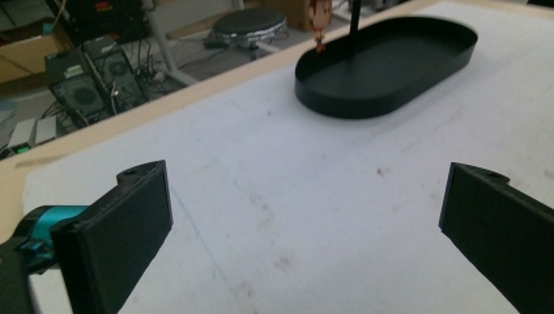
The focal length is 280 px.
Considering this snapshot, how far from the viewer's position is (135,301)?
0.207m

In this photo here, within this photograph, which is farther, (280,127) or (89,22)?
(89,22)

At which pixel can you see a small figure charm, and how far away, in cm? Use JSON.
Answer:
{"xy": [319, 20], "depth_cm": 35.2}

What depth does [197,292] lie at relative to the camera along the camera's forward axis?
0.207 m

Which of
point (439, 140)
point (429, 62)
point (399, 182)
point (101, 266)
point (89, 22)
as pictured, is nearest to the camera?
point (101, 266)

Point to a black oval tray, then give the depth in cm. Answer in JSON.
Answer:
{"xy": [339, 101], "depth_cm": 31.9}

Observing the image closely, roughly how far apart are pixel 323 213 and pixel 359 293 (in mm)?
70

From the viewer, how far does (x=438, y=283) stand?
19.6 cm

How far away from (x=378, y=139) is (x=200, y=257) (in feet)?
0.699

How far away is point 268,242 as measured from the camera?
0.758 feet

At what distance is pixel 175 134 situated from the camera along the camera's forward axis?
34.9 centimetres

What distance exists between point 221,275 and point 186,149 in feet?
0.526

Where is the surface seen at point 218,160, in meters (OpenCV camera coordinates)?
(-0.063, 0.003, 0.307)

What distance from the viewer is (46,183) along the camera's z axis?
12.07 inches

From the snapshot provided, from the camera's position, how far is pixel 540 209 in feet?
0.211

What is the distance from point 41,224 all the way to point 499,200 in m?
0.119

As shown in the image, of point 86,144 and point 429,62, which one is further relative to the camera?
point 429,62

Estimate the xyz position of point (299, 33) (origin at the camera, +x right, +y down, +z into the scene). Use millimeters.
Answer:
(178, -972, 2225)

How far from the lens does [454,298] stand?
0.616 ft
